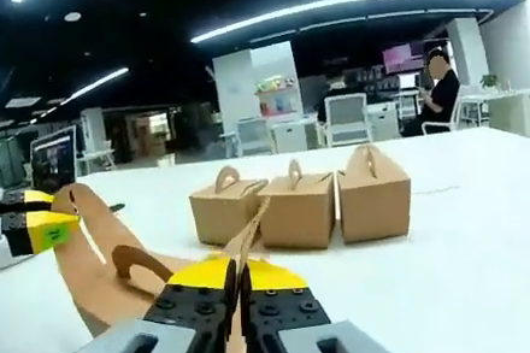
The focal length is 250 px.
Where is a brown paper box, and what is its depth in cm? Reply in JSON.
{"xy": [224, 207], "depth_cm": 35.7}
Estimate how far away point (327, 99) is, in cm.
243.7
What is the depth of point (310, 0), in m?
3.25
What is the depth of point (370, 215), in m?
0.29
